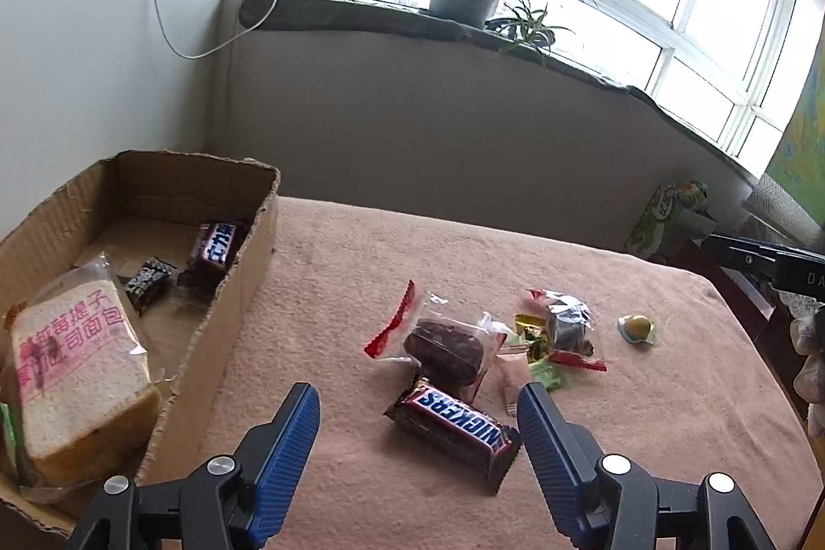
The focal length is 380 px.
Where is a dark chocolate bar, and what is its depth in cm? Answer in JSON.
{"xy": [465, 434], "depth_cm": 18.7}
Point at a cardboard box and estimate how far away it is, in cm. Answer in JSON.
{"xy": [136, 206], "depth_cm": 26.0}
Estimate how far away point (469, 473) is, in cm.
18.8
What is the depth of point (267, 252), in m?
0.252
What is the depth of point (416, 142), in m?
0.743
